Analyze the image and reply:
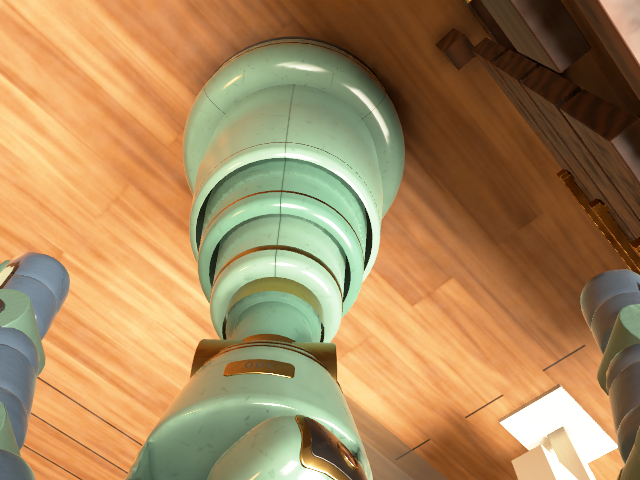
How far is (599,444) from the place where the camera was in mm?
1738

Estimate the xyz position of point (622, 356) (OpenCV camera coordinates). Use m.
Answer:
(0.041, 0.016, 0.073)

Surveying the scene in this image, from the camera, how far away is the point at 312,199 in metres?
0.72

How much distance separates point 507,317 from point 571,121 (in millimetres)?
959

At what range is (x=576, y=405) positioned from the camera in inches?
65.31

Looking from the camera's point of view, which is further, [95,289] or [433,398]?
[433,398]

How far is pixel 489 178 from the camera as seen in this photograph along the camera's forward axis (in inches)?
52.25

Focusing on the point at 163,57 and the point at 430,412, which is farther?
the point at 430,412

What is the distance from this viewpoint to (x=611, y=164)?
2.080 feet

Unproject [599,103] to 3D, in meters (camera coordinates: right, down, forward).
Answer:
(0.315, -0.154, 0.613)

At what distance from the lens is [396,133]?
43.64 inches

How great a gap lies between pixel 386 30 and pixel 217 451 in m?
0.99

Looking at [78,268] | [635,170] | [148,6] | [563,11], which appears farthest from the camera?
[78,268]

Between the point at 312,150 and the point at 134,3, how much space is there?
2.074 feet

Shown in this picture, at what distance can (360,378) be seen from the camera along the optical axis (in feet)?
5.34

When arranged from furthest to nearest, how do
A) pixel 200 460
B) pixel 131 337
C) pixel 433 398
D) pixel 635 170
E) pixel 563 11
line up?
pixel 433 398, pixel 131 337, pixel 635 170, pixel 563 11, pixel 200 460

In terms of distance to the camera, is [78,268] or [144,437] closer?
[78,268]

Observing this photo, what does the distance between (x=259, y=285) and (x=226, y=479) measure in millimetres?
293

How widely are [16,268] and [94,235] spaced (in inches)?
55.98

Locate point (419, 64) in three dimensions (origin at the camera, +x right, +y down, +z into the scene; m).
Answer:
(0.219, -0.387, 1.201)

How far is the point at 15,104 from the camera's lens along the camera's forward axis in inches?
48.92

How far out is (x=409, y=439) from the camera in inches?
68.85

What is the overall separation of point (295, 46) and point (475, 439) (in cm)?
134.6
